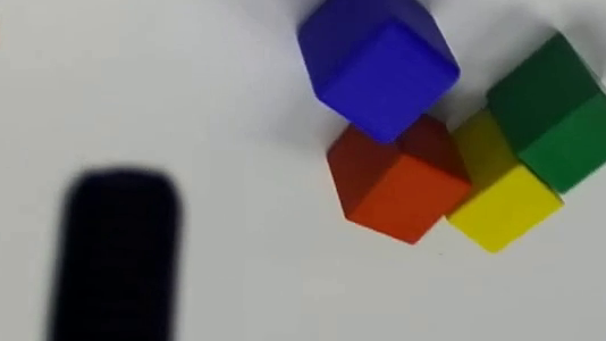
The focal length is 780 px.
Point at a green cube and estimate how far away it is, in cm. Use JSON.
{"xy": [561, 115], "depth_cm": 38.2}
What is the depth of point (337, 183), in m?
0.41
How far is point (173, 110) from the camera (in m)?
0.38
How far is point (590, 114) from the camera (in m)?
0.38
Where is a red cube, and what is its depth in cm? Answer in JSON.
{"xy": [398, 182], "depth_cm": 38.6}
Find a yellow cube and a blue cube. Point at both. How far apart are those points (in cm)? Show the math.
Yellow cube: pixel (499, 201), depth ≈ 41.5 cm
Blue cube: pixel (378, 52), depth ≈ 32.4 cm
Difference across the image ≈ 8.5 cm
Depth difference = 41.5 − 32.4 = 9.1 cm
Straight-line distance = √(difference across the image² + depth difference²) = √(8.5² + 9.1²) = 12.5 cm
